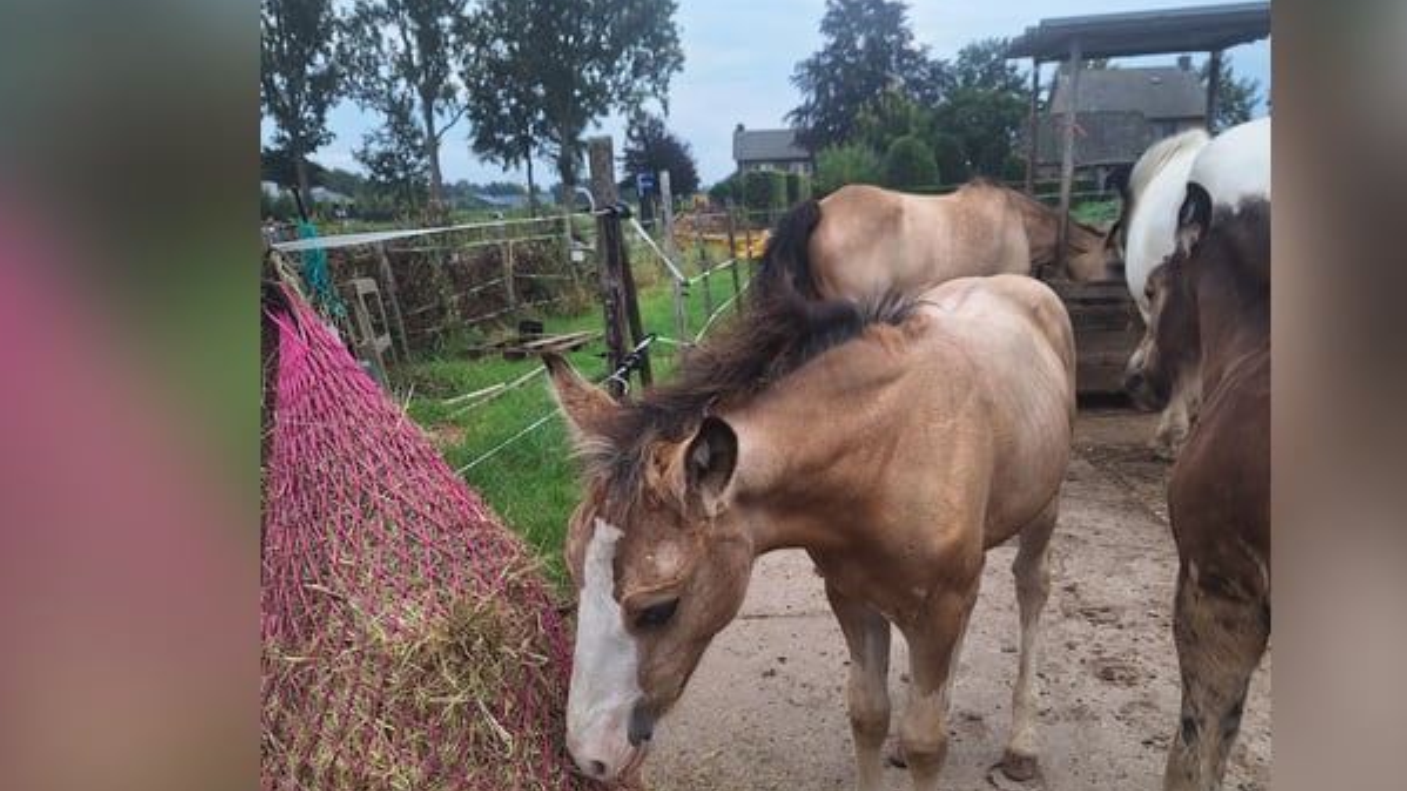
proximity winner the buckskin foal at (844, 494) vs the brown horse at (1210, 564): brown horse
